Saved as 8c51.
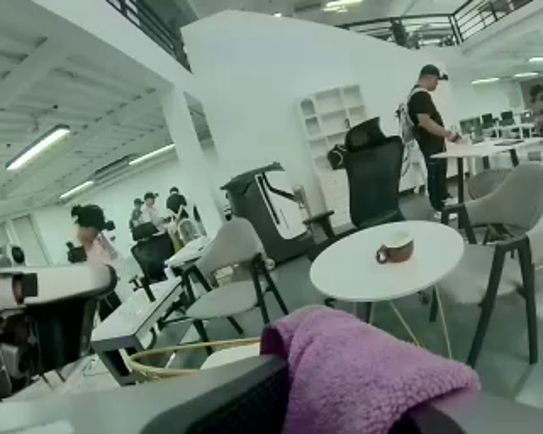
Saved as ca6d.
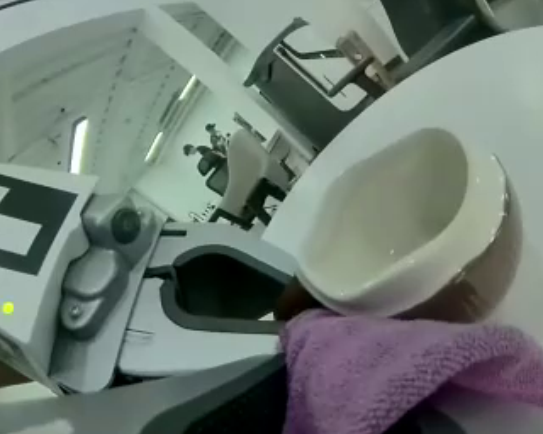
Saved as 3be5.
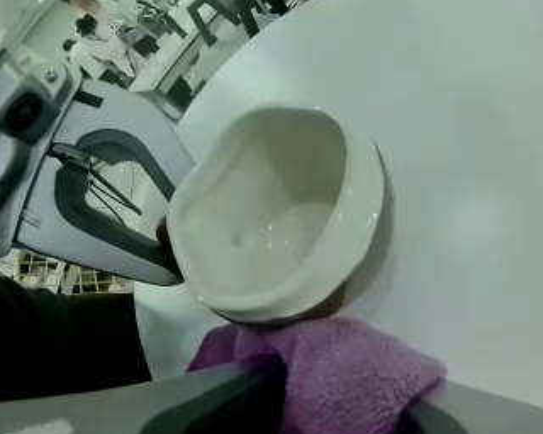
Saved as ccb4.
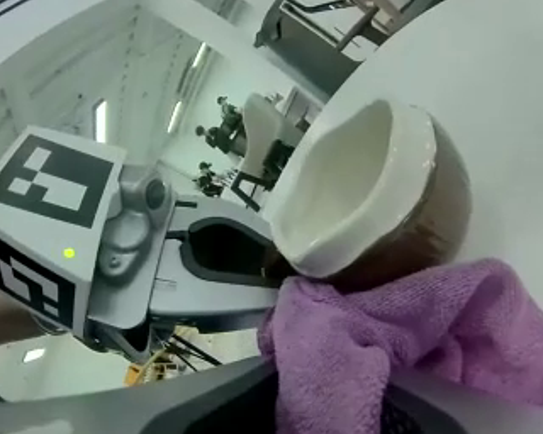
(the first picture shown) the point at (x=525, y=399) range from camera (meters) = 0.6
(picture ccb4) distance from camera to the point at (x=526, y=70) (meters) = 0.1
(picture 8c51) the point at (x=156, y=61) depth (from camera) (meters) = 3.0
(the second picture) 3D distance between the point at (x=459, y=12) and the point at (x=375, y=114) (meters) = 0.6
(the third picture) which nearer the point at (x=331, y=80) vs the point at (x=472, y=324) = point at (x=472, y=324)
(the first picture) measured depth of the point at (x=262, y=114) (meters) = 4.1
